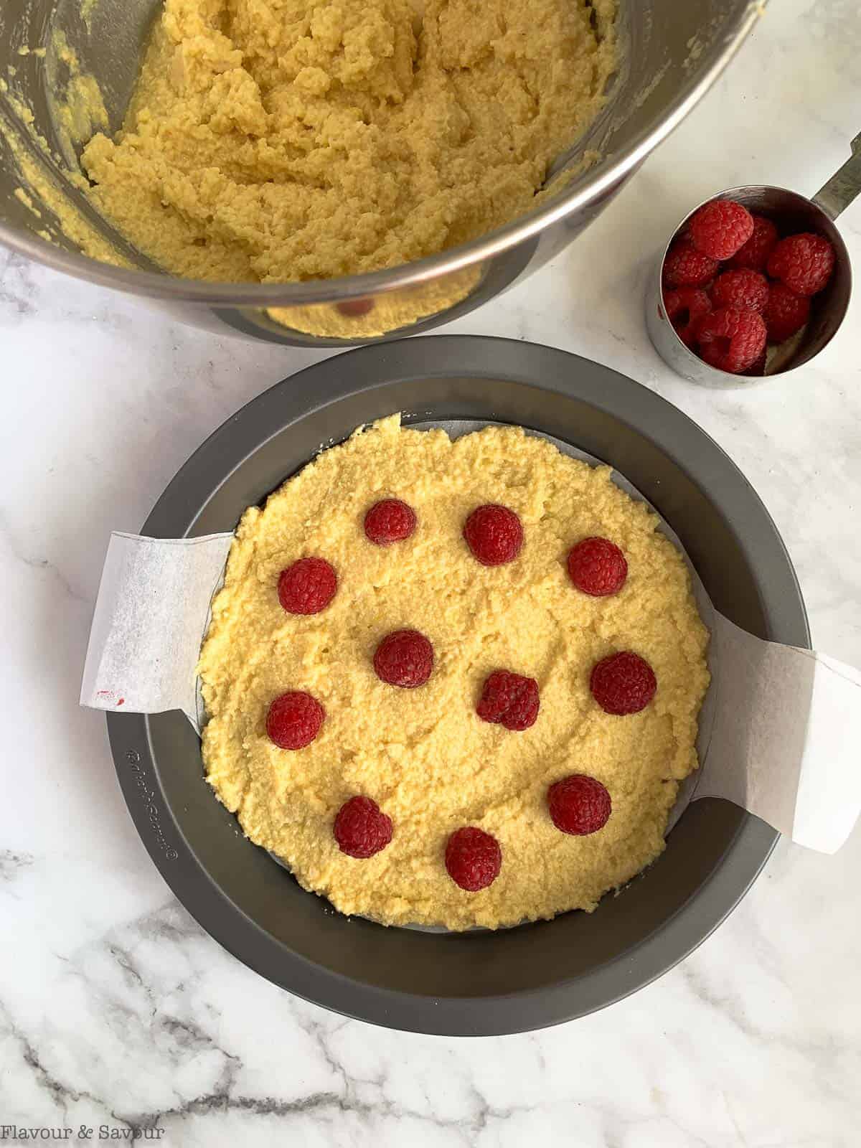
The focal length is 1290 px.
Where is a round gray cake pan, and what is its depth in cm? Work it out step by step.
Location: (527, 951)
Edges: (401, 1025), (533, 348)
Span in pixels = √((533 - 401)² + (1025 - 348)²) = 690 px
Actual span ≈ 24.3 cm
Distance = focal length × actual span / span in pixels = 1290 × 24.3 / 690 = 45.4 cm
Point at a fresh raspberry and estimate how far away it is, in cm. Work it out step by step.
Location: (732, 339)
Edges: (699, 344), (765, 332)
Span in pixels = √((765 - 699)² + (344 - 332)²) = 67 px
Actual span ≈ 2.3 cm
Distance = focal length × actual span / span in pixels = 1290 × 2.3 / 67 = 44.3 cm
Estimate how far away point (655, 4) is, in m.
0.40
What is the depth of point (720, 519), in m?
0.45
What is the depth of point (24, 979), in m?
0.50
